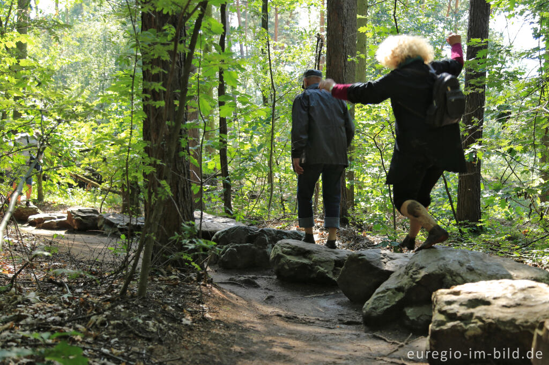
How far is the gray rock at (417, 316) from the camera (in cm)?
334.2
